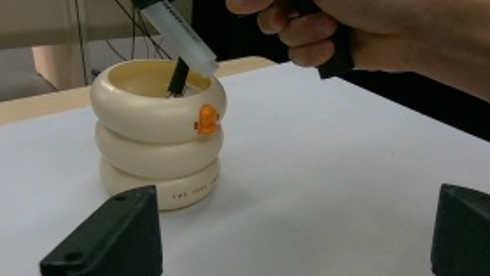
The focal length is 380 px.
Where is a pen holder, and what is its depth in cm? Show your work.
Pixel: (158, 130)
Edge pixels: (95, 129), (220, 139)
Apparent span = sqrt((220 - 95)^2 + (139 - 129)^2) = 125 px
Actual span ≈ 9.6 cm
Distance from the camera = focal length * actual span / apparent span = 380 * 9.6 / 125 = 29.2 cm
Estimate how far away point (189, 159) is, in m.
0.290
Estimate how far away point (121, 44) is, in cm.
209.4
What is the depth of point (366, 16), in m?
0.218
